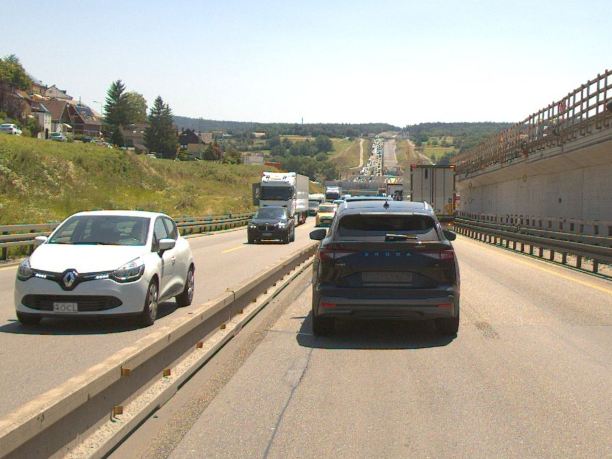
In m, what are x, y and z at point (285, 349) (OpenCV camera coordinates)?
(-0.23, 1.25, 10.08)

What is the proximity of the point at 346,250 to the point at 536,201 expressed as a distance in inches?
1763

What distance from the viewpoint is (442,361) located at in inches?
366

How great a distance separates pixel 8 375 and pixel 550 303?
9.17m

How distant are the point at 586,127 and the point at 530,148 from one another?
42.0 feet

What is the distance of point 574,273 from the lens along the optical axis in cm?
2201

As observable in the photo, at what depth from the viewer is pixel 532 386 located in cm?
781

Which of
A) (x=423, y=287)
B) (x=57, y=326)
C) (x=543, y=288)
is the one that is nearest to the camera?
(x=423, y=287)

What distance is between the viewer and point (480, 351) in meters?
9.96

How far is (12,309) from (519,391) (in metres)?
8.92

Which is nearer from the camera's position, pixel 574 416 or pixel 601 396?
pixel 574 416

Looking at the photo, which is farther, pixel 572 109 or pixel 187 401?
pixel 572 109

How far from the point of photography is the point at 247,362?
9.26m

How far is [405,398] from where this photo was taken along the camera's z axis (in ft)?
24.4

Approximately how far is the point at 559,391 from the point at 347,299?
3.20m

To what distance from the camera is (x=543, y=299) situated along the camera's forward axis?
50.8 feet

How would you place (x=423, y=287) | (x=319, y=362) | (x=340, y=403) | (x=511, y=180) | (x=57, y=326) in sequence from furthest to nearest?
(x=511, y=180) → (x=57, y=326) → (x=423, y=287) → (x=319, y=362) → (x=340, y=403)

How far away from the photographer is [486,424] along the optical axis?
6605mm

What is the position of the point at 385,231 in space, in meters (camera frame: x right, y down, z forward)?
(0.92, 0.02, 10.45)

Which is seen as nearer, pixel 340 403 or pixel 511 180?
pixel 340 403

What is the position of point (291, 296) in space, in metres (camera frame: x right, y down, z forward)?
(-0.24, 1.13, 16.30)

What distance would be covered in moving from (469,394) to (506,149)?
51.9 metres

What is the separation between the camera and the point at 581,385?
317 inches
